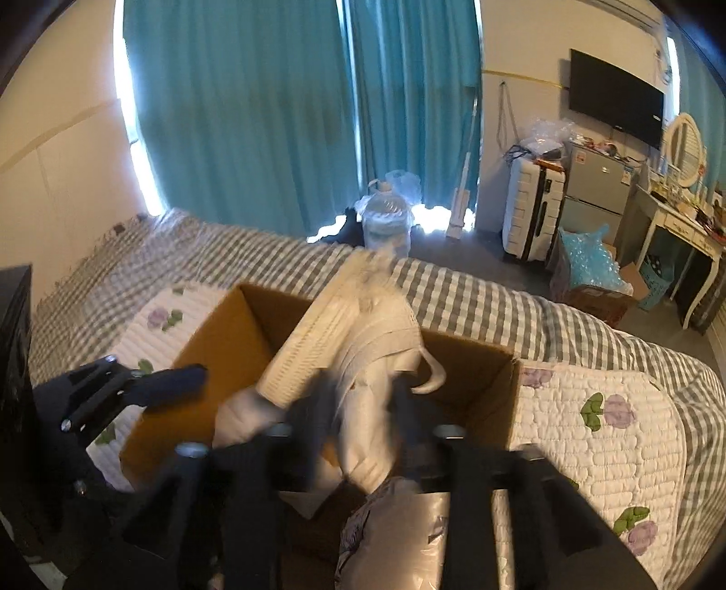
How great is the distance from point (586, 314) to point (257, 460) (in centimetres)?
41.6

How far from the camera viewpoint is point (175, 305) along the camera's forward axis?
0.371 metres

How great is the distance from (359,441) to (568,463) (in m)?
0.216

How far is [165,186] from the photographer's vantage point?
772mm

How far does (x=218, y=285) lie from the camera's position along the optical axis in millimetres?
401

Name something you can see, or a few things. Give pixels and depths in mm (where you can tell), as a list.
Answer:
- checked bedspread (476, 300): 319 mm
- open cardboard box (472, 381): 186 mm
- quilt (590, 436)
- white ribbed garment (363, 363): 129 mm

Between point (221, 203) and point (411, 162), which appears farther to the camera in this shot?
point (411, 162)

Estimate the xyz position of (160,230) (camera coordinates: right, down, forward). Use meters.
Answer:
(-0.546, -0.204, 0.596)

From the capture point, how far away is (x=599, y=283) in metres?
0.865

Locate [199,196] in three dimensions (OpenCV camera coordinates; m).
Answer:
(-0.674, -0.455, 0.961)

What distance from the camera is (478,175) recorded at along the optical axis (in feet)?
5.468

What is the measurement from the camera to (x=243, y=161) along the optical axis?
1.098 m

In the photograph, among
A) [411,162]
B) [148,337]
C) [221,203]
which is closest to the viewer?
[148,337]

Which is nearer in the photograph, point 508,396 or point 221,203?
point 508,396

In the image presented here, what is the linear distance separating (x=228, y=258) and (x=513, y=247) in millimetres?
1533

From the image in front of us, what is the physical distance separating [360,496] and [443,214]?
200.9 cm

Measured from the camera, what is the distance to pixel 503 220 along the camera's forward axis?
68.32 inches

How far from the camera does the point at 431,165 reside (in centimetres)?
178.5
